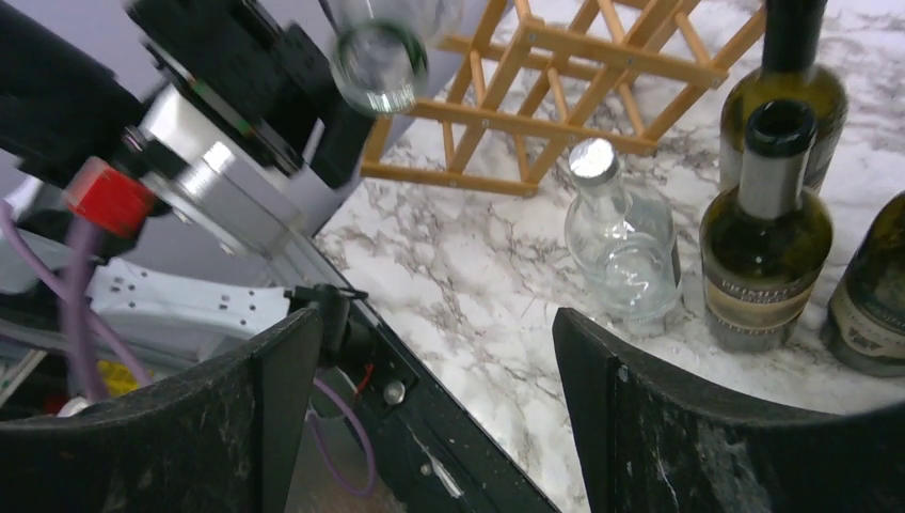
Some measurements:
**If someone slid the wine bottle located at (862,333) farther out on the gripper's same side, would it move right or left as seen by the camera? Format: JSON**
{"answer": "right"}

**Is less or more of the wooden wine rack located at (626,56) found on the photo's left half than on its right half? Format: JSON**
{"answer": "less"}

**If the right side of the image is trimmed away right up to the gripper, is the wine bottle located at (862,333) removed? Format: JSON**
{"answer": "yes"}

